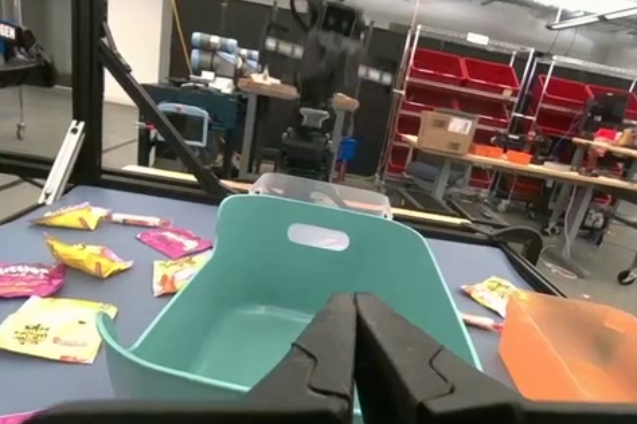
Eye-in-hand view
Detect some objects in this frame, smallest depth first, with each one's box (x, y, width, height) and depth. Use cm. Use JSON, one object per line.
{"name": "teal plastic bin", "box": [98, 195, 380, 206], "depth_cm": 43.0}
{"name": "yellow candy packet", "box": [46, 235, 87, 44], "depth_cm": 44.2}
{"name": "yellow candy packet", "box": [153, 251, 59, 46], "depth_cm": 46.8}
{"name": "yellow candy packet", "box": [31, 203, 77, 28], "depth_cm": 55.9}
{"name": "pink candy packet", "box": [137, 227, 75, 32], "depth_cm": 56.5}
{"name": "yellow candy packet", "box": [462, 276, 55, 42], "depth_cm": 57.4}
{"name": "cardboard box", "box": [418, 110, 59, 44], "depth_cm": 286.8}
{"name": "red storage bin", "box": [464, 58, 56, 39], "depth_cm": 391.4}
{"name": "red storage bin", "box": [409, 48, 56, 38], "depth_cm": 392.0}
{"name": "red storage bin", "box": [534, 75, 59, 39], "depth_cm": 396.7}
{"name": "red storage bin", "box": [457, 95, 52, 34], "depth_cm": 400.6}

